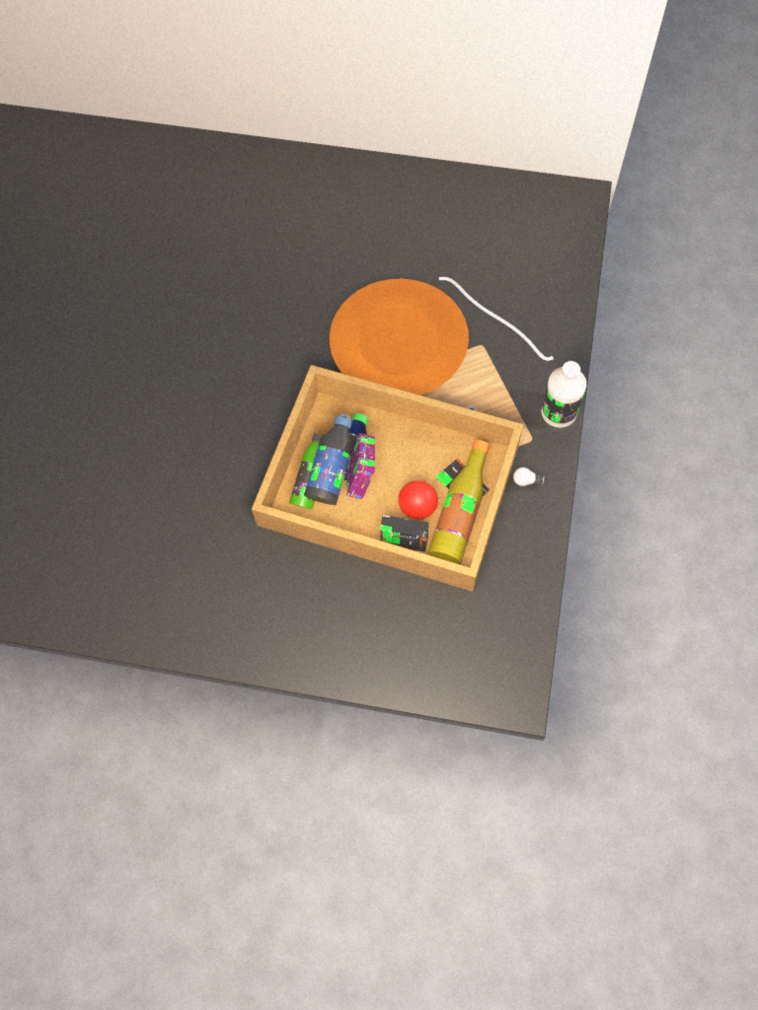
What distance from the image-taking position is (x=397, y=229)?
210.7 centimetres

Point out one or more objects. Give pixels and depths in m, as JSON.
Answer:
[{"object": "bottle", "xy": [460, 508], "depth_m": 1.795}, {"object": "plate", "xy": [400, 335], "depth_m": 2.003}]

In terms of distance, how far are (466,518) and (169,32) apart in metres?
1.096

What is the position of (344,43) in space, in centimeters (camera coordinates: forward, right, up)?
(193.9, -6.3, 85.8)

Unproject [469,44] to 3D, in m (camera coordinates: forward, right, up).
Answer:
(1.889, 0.164, 0.834)

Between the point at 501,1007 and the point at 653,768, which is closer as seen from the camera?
the point at 501,1007

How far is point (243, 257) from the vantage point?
82.21 inches

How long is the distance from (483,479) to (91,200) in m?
1.013

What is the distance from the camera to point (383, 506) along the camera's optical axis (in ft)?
6.121

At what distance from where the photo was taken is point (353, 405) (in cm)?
194.7

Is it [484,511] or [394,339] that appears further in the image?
[394,339]

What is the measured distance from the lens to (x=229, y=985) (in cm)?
226.4

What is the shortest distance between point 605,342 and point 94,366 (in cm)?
147.2

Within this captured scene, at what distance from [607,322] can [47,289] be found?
5.046ft

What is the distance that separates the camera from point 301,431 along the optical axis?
1.921 meters

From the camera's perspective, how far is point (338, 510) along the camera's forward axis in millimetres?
1865

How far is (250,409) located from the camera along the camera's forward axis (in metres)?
1.953

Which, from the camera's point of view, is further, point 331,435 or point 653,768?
point 653,768
